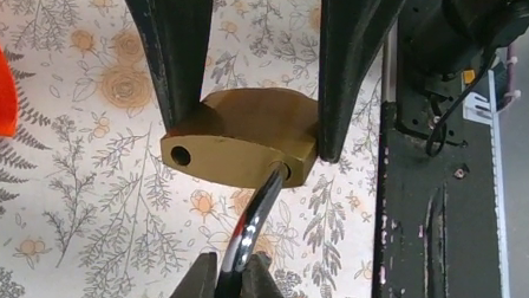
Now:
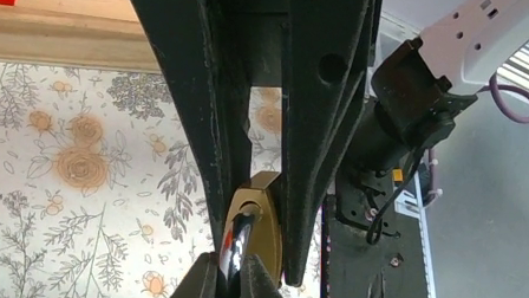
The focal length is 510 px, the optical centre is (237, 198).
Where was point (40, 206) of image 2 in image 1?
[87, 129]
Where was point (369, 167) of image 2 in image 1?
[435, 70]
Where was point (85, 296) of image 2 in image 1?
[135, 216]
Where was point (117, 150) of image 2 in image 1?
hidden
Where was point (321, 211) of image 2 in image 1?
[380, 121]
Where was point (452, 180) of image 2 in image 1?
out of view
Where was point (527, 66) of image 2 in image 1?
out of view
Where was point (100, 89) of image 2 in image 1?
hidden
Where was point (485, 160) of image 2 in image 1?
out of view
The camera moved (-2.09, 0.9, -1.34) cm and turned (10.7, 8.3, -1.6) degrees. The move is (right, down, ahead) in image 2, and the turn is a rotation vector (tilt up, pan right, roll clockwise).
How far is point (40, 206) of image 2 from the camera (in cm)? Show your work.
Same point in image 1: (87, 129)
Lens distortion: small
Without the rotation = (87, 129) rotated by (-10.7, -8.3, 1.6) degrees = (5, 218)
Shift in x = 5 − 40 = -35 px
Pixels from centre = 5 − 237 = -232 px
Depth = (focal length × move right − pixels from centre × move ahead) / shift = (510 × (-2.09) − (-232) × (-1.34)) / (-35) = (-1065.9 − 310.88) / (-35) = -1376.78 / (-35) = 39.3 cm
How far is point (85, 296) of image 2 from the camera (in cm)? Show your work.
Same point in image 1: (135, 216)
Lens distortion: small
Without the rotation = (135, 216) rotated by (-10.7, -8.3, 1.6) degrees = (50, 312)
Shift in x = 50 − 85 = -35 px
Pixels from centre = 50 − 237 = -187 px
Depth = (focal length × move right − pixels from centre × move ahead) / shift = (510 × (-2.09) − (-187) × (-1.34)) / (-35) = (-1065.9 − 250.58) / (-35) = -1316.48 / (-35) = 37.6 cm
